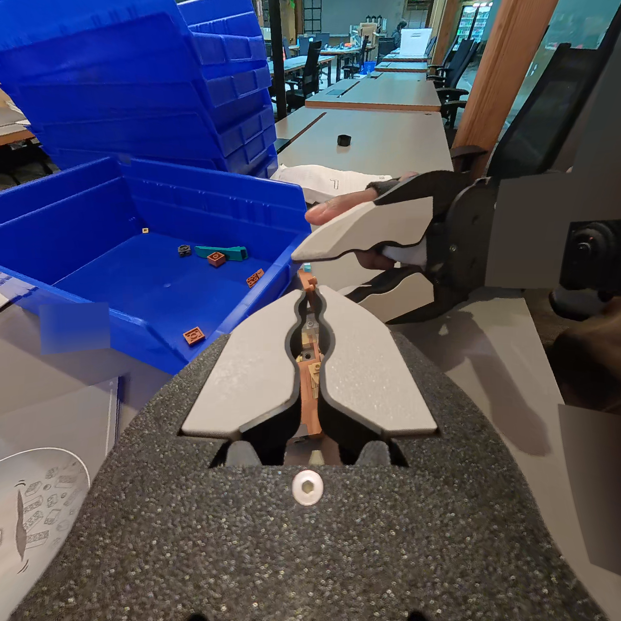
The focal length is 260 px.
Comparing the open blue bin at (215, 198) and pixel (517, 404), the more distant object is the open blue bin at (215, 198).
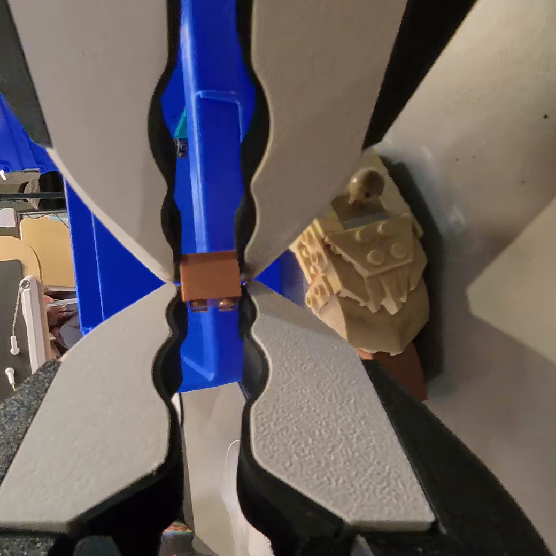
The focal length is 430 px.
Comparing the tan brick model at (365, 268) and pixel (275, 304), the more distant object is the tan brick model at (365, 268).
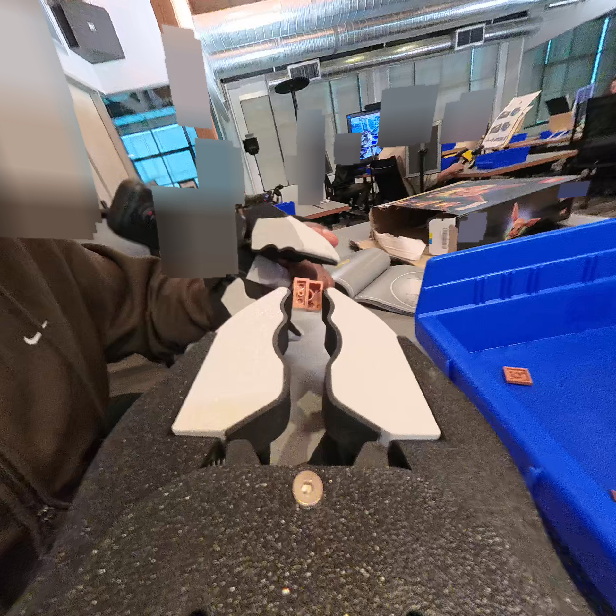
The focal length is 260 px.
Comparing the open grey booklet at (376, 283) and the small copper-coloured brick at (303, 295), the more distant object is the open grey booklet.
